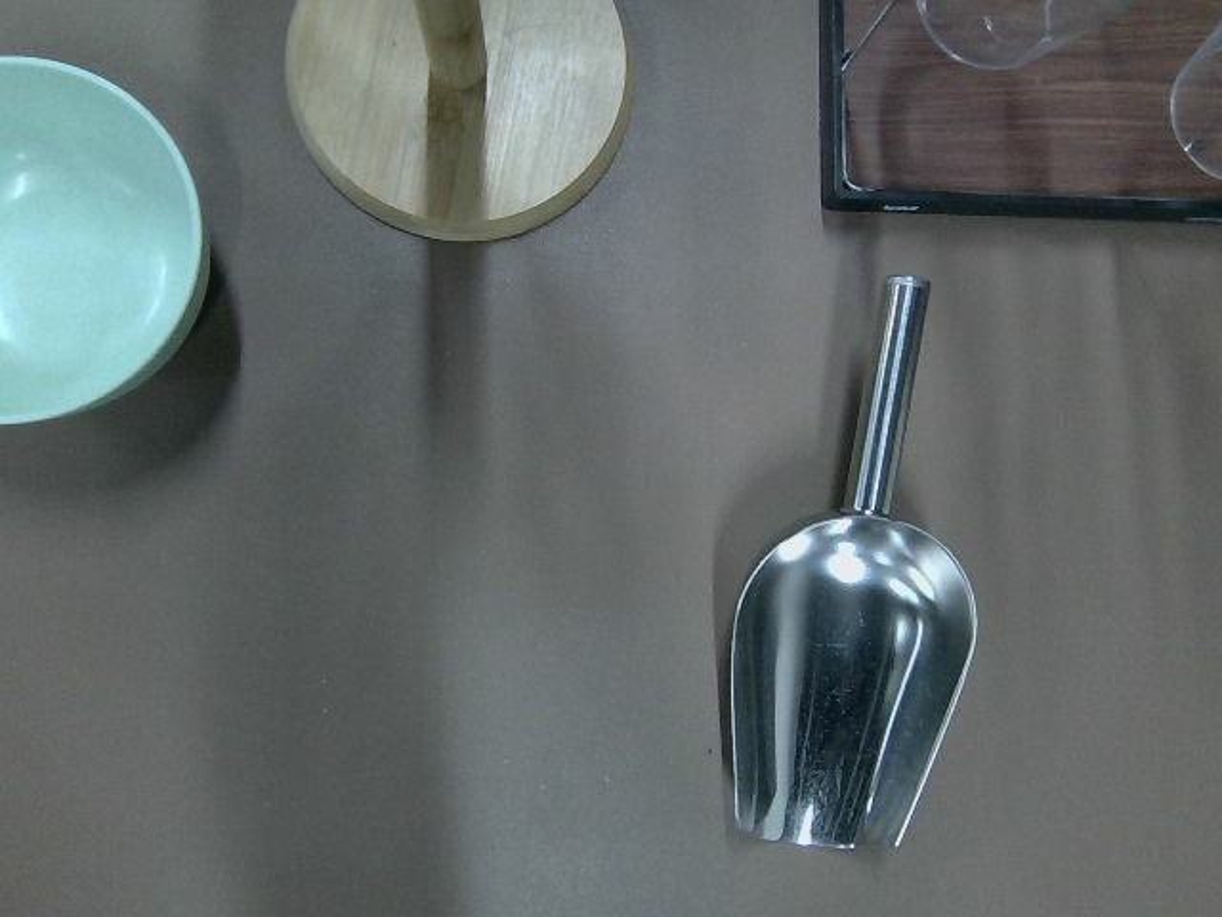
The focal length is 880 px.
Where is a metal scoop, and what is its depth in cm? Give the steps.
Pixel: (854, 621)
Endpoints: (786, 540), (972, 602)
Size in pixels = √((972 − 786)² + (602 − 540)²) = 196 px
Actual size ≈ 7.8 cm
Depth = focal length × actual size / size in pixels = 880 × 7.8 / 196 = 35.0 cm
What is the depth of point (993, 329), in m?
0.402
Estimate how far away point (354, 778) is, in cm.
36.4
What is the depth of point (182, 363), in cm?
37.1
